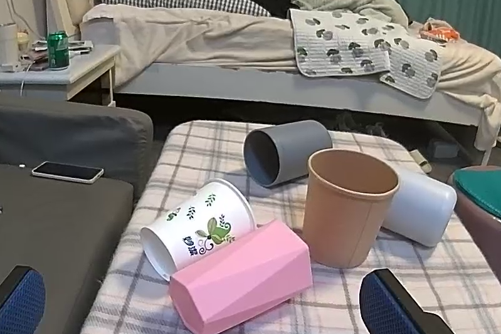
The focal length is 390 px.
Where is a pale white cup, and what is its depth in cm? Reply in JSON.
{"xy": [206, 223], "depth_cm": 31.2}
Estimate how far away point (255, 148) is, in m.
0.49
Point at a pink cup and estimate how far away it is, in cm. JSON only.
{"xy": [244, 279], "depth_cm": 25.9}
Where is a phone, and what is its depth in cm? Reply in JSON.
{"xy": [88, 175], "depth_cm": 86.4}
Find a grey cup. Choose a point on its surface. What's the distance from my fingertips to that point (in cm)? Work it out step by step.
Where the fingertips would meet: pixel (200, 261), depth ≈ 13.1 cm
Grey cup: pixel (276, 152), depth ≈ 47.4 cm
Ahead = object depth - fingertip depth = 47.4 - 13.1 = 34.3 cm
Right of the fingertips ≈ 9.4 cm
Down from the fingertips ≈ -4.5 cm
Straight-line distance = sqrt(ahead^2 + right^2 + down^2) = sqrt(34.3^2 + 9.4^2 + (-4.5)^2) = 35.8 cm
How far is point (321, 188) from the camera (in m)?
0.32
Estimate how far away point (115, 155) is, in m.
0.88
